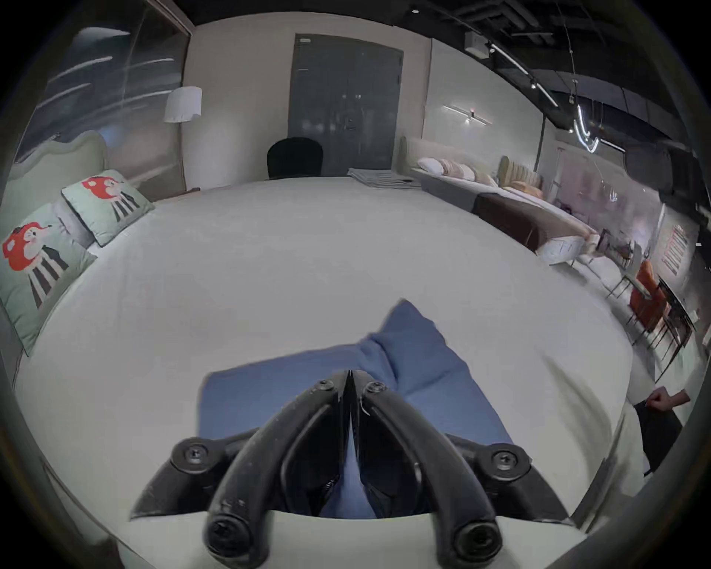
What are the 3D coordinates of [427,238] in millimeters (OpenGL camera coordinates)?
(164, 104, -457)

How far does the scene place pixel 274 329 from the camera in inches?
8.49

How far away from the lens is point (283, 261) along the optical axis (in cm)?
32.8

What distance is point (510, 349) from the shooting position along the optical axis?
0.208 m

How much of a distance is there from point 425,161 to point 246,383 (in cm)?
297.0

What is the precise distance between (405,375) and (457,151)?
3.524 m

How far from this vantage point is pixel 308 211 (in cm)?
54.8

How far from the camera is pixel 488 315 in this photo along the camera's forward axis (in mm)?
258

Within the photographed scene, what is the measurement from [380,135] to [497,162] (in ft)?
8.285

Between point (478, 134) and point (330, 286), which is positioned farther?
point (478, 134)

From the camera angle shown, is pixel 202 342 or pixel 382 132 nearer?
pixel 202 342

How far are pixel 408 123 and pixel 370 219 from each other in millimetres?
2827

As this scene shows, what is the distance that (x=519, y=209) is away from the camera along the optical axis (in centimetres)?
123.5

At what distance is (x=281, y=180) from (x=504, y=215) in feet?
5.178

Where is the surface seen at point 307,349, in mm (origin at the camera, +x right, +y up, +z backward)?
(-49, -65, -200)

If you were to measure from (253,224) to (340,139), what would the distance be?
2.469m

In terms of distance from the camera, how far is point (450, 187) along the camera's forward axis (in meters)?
1.869

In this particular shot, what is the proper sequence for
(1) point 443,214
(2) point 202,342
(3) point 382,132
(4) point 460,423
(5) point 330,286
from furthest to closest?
(3) point 382,132
(1) point 443,214
(5) point 330,286
(2) point 202,342
(4) point 460,423

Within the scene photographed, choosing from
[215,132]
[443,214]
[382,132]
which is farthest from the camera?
[382,132]

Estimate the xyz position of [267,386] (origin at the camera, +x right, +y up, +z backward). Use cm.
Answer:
(-7.5, -8.8, -15.6)

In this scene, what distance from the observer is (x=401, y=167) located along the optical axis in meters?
2.591

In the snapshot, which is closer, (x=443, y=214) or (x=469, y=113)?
(x=443, y=214)

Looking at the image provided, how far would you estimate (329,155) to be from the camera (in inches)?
92.39
